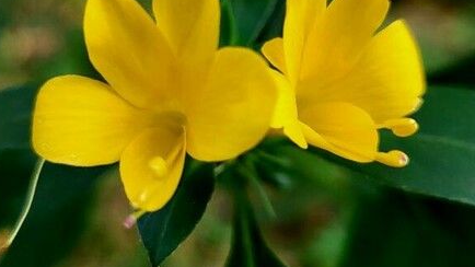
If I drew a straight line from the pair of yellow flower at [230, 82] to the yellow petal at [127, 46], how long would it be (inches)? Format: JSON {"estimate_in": 0.8}
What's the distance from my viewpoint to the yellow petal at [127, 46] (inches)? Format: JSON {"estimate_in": 8.4}
